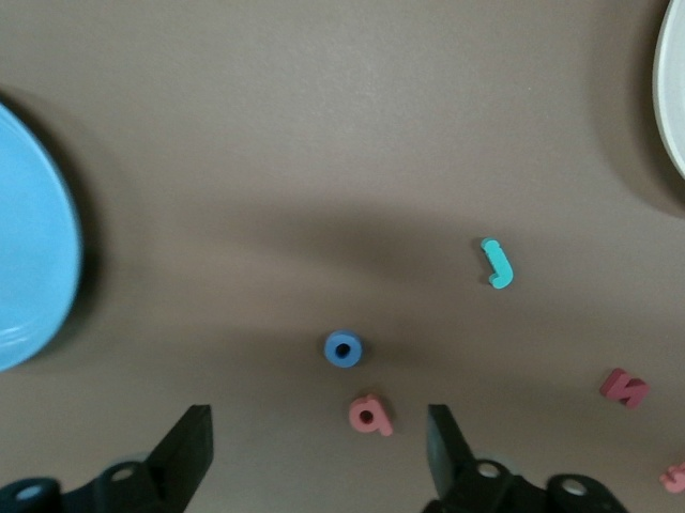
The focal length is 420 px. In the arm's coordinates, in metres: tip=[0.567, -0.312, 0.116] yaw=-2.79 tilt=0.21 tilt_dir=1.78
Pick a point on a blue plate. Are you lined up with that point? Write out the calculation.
Blue plate: pixel (41, 245)
Going straight down, the gripper lands at: (335, 302)
Gap right in the picture ≈ -0.187 m
Gap up in the picture ≈ 0.045 m
Picture right, in the arm's axes = (cos(yaw), sin(yaw)) = (cos(-2.79), sin(-2.79)) = (-0.939, -0.344)
Picture up, in the arm's axes = (-sin(yaw), cos(yaw)) = (0.344, -0.939)
Move = gap right × picture right + gap up × picture up = -0.187 × (-0.939, -0.344) + 0.045 × (0.344, -0.939) = (0.191, 0.022) m
New position = tip + move = (0.567, -0.312) + (0.191, 0.022) = (0.758, -0.290) m
Length of the move = √(0.191² + 0.022²) = 0.192 m
Lined up (within 0.02 m)? 0.192 ≥ 0.02, so no
